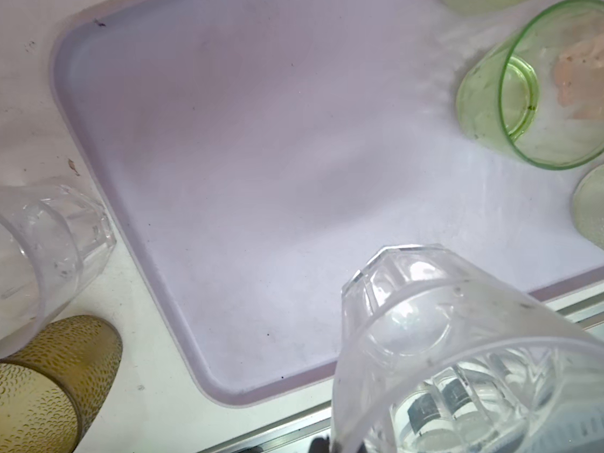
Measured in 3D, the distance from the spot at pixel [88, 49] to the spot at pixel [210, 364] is 21.9 centimeters.
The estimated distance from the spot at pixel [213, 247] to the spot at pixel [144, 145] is 7.8 centimeters.
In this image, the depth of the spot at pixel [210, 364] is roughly 29.1 centimeters.
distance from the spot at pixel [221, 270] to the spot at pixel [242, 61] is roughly 13.5 centimeters
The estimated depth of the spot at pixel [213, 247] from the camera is 27.1 centimeters.
